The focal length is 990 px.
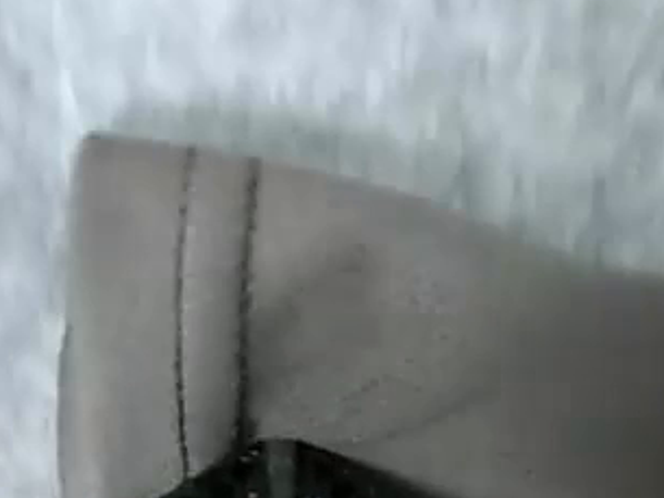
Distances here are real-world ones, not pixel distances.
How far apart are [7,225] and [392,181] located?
4.2cm

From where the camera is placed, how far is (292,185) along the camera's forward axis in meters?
0.103

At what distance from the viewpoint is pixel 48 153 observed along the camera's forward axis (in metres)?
0.105

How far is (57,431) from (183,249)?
28 mm

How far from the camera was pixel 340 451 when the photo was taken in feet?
0.370

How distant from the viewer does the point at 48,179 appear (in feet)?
0.347

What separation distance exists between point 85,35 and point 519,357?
0.188 ft

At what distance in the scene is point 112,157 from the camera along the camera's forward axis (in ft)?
0.346

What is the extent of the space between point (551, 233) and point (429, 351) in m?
0.018

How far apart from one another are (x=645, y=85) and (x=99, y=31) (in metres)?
0.056

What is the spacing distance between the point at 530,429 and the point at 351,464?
0.021 metres

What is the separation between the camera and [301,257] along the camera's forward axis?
0.104 meters

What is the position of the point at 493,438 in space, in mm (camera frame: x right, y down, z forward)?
(18, 22, 112)

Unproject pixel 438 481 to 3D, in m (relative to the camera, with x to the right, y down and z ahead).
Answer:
(0.012, 0.027, 0.113)

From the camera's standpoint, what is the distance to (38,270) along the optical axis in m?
0.108

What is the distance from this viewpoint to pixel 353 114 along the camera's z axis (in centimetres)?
10.4

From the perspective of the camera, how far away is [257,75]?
0.103m

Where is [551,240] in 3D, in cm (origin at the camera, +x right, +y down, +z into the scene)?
(2.4, -0.1, 10.6)
